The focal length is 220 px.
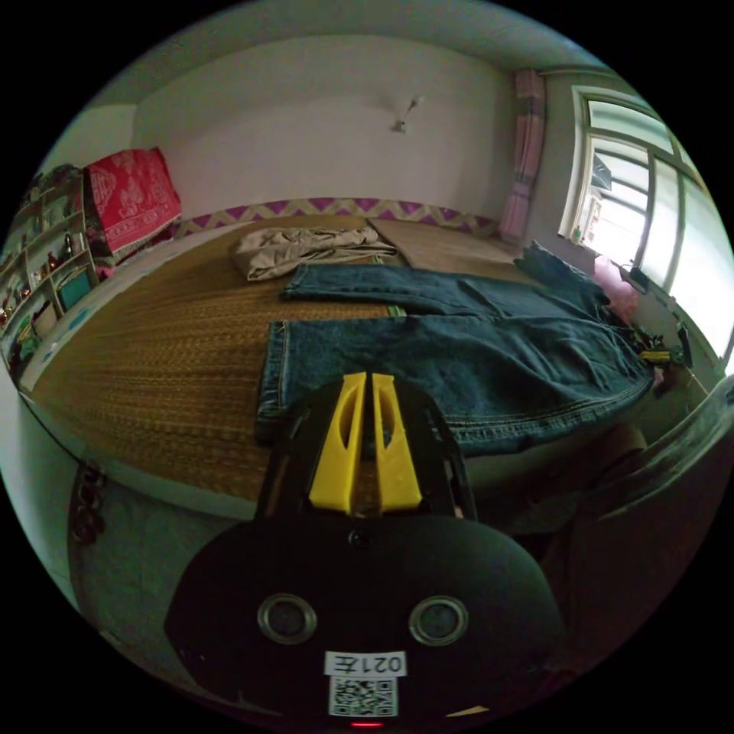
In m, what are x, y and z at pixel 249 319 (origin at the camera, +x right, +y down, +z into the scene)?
(-0.193, -0.085, 0.309)

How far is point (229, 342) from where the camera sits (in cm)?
26.8

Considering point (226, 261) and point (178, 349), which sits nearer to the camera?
point (178, 349)

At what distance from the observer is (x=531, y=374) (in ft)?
0.851

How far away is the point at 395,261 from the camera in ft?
1.851

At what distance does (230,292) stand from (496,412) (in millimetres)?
514

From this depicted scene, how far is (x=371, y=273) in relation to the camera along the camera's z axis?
45.0cm

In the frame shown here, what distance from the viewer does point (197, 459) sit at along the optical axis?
16.8 cm

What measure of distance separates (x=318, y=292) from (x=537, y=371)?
15.50 inches

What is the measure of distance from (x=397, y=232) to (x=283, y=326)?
3.550ft

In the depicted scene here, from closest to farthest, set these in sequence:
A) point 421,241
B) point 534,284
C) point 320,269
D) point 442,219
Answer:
point 320,269, point 534,284, point 421,241, point 442,219

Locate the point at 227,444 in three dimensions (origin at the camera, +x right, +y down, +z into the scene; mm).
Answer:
(-137, 68, 174)

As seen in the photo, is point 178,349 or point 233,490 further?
point 178,349

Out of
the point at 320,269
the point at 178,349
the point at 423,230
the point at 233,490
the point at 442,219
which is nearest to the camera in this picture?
the point at 233,490

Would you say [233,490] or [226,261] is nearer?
[233,490]

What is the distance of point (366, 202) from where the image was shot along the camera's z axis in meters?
1.550

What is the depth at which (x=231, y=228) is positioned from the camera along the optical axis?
1.212 m

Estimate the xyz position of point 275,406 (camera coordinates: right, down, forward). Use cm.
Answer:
(-8.1, 2.8, 17.4)

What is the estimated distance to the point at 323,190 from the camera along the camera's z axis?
143.8 cm

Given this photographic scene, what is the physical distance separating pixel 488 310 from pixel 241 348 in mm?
467

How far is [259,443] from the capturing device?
156 mm

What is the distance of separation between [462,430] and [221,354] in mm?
308

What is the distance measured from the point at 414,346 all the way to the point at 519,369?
0.521 ft
